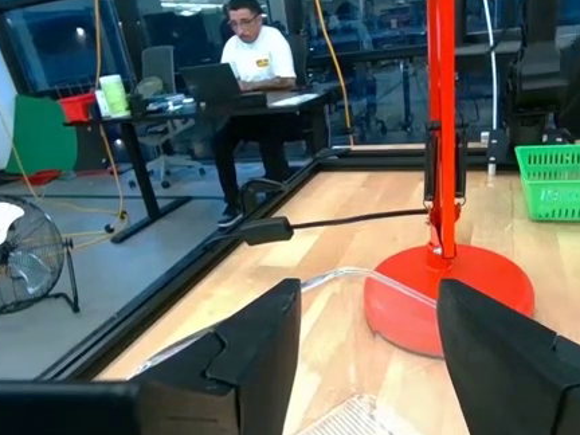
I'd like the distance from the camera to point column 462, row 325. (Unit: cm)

approx. 8.6cm

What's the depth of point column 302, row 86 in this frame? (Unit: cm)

approx. 268.0cm

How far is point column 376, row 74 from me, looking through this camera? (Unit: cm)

approx. 337.4cm

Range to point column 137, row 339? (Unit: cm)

approx. 43.0cm

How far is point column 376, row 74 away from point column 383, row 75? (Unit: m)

approx. 0.054m

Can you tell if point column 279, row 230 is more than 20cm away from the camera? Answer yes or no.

yes

